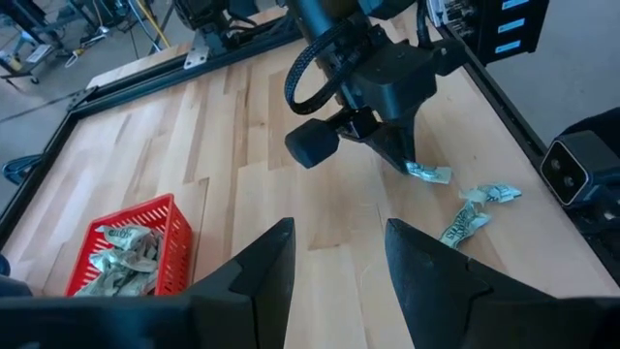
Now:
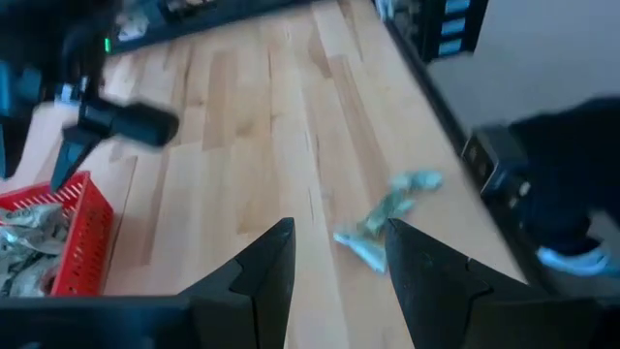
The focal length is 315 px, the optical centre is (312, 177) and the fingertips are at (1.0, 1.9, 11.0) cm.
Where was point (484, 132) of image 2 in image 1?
[569, 141]
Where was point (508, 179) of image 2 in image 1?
[601, 191]
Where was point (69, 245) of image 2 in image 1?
[161, 263]
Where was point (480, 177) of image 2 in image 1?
[563, 190]
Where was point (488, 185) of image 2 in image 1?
[577, 198]
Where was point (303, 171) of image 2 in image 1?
[370, 187]
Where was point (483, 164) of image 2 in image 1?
[568, 176]
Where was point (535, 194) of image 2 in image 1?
out of view
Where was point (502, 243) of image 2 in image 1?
[592, 260]
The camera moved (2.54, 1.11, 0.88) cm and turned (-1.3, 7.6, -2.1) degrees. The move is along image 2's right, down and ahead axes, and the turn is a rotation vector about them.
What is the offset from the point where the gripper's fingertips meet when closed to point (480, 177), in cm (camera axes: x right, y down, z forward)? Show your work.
In image 1: (563, 190)
Lens distortion: small, but the point shifts too little to triangulate reliably
Estimated depth ≈ 26.5 cm
Right of the camera = (x − centre x) × depth / focal length = (480 − 312) × 26.5 / 315 = 14.1 cm
Down from the camera = (y − centre y) × depth / focal length = (177 − 177) × 26.5 / 315 = 0.0 cm
From the fingertips = (right, down, depth) − fingertips = (14.1, 0.0, 26.5) − (1.0, 1.9, 11.0) = (13.1, -1.9, 15.5) cm
Between the fingers? no
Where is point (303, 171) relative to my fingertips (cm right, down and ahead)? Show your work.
In image 1: (370, 187)
Lens distortion: small
With the camera's turn undone = (370, 187) rotated by (1.3, -7.6, 2.1) degrees = (327, 181)
Disparity in x = 327 − 303 = 24 px
Pixels from centre = 327 − 312 = 15 px
Depth = (focal length × move right − pixels from centre × move ahead) / disparity = (315 × 2.54 − 15 × 0.88) / 24 = (800.1 − 13.2) / 24 = 786.9 / 24 = 32.8 cm
Right of the camera = (x − centre x) × depth / focal length = (303 − 312) × 32.8 / 315 = -0.9 cm
Down from the camera = (y − centre y) × depth / focal length = (171 − 177) × 32.8 / 315 = -0.6 cm
From the fingertips = (right, down, depth) − fingertips = (-0.9, -0.6, 32.8) − (1.0, 1.9, 11.0) = (-1.9, -2.5, 21.8) cm
Between the fingers? no
